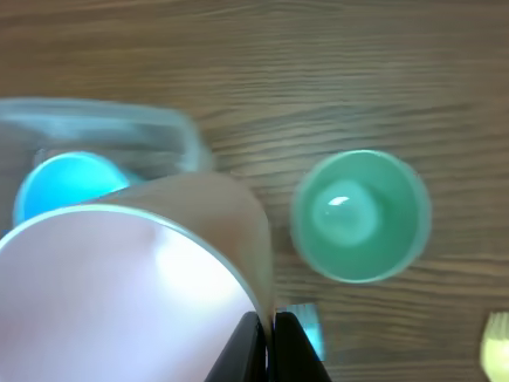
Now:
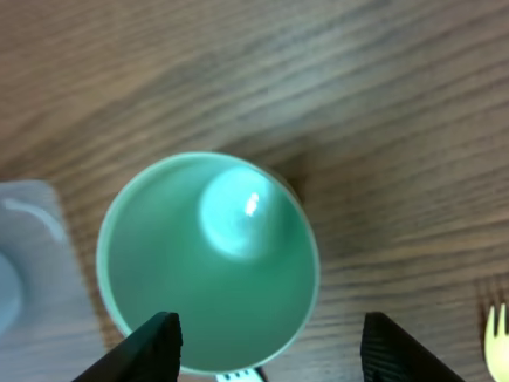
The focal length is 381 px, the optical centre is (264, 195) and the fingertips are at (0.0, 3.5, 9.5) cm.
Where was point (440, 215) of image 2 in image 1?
[473, 246]
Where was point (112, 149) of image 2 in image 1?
[265, 145]
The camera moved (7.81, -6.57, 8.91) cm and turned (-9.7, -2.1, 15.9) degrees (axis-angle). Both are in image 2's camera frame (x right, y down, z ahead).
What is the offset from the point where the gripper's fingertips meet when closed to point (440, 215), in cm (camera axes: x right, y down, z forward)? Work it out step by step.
Same point in image 1: (473, 246)
Lens distortion: small
With the camera's turn undone = (473, 246) rotated by (9.7, 2.1, -15.9) degrees = (490, 120)
Parallax in y = 120 - 215 = -95 px
Pixels from centre = 120 - 195 = -75 px
Depth = (focal length × move down - pixels from centre × move ahead) / parallax = (381 × (-6.57) - (-75) × 8.91) / (-95) = (-2503.17 - (-668.25)) / (-95) = -1834.92 / (-95) = 19.3 cm
Right of the camera = (x - centre x) × depth / focal length = (440 - 264) × 19.3 / 381 = 8.9 cm
Down from the camera = (y - centre y) × depth / focal length = (215 - 195) × 19.3 / 381 = 1.0 cm
Offset = (right, down, depth) - fingertips = (8.9, 1.0, 19.3) - (0.0, 3.5, 9.5) = (8.9, -2.5, 9.8) cm
Between the fingers? no
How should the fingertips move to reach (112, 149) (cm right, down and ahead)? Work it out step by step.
Same point in image 1: (265, 145)
Lens distortion: small
With the camera's turn undone = (265, 145) rotated by (9.7, 2.1, -15.9) degrees = (256, 78)
Parallax in x = 256 - 112 = 144 px
Pixels from centre = 256 - 264 = -8 px
Depth = (focal length × move right - pixels from centre × move ahead) / parallax = (381 × 7.81 - (-8) × 8.91) / 144 = (2975.61 - (-71.28)) / 144 = 3046.89 / 144 = 21.2 cm
Right of the camera = (x - centre x) × depth / focal length = (112 - 264) × 21.2 / 381 = -8.5 cm
Down from the camera = (y - centre y) × depth / focal length = (149 - 195) × 21.2 / 381 = -2.6 cm
Offset = (right, down, depth) - fingertips = (-8.5, -2.6, 21.2) - (0.0, 3.5, 9.5) = (-8.5, -6.1, 11.7) cm
Between the fingers? no
